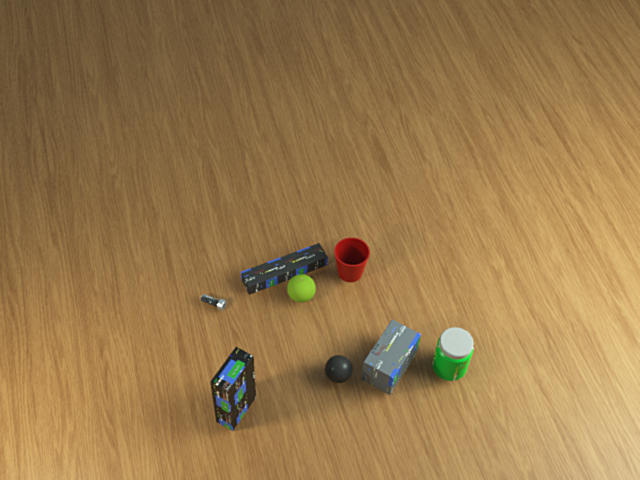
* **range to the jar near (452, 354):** 5.8 ft
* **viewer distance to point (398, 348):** 5.9 ft
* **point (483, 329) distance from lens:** 6.3 ft
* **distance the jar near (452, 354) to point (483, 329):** 0.6 ft
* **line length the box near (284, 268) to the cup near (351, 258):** 0.5 ft
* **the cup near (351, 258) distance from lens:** 6.6 ft
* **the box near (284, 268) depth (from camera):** 6.5 ft
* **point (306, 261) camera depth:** 6.5 ft
